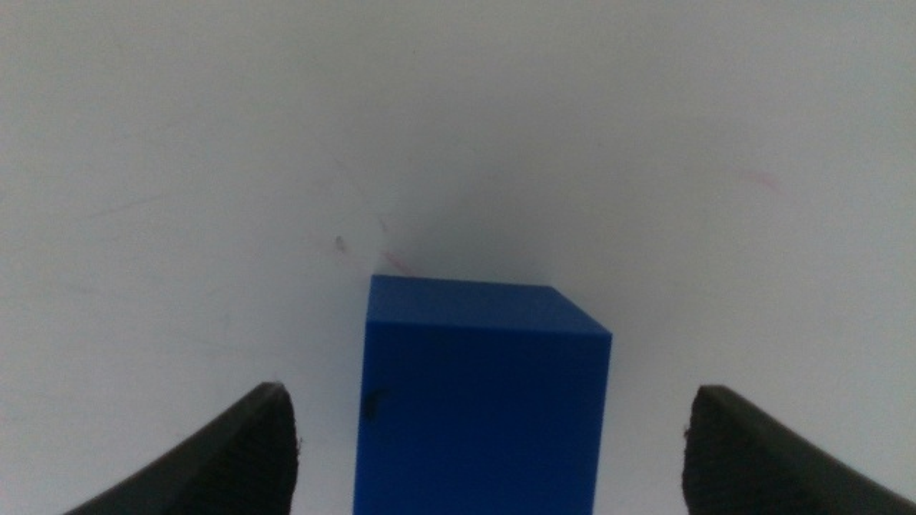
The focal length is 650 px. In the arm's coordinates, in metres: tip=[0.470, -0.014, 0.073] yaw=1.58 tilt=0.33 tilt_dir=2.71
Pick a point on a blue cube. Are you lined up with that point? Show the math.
Blue cube: pixel (480, 394)
Going straight down, the gripper lands at: (480, 422)
Gap right in the picture: about 0.000 m
Gap up in the picture: about 0.006 m
Picture right, in the arm's axes = (cos(yaw), sin(yaw)) = (cos(1.58), sin(1.58)) = (-0.009, 1.000)
Picture up, in the arm's axes = (-sin(yaw), cos(yaw)) = (-1.000, -0.009)
Move = gap right * picture right + gap up * picture up = 0.000 * (-0.009, 1.000) + 0.006 * (-1.000, -0.009) = (-0.006, 0.000) m
Target = tip + move = (0.470, -0.014) + (-0.006, 0.000) = (0.464, -0.014) m
Length of the move = sqrt((-0.006)^2 + 0.000^2) = 0.006 m
Lined up (within 0.02 m)? 0.006 < 0.02, so yes
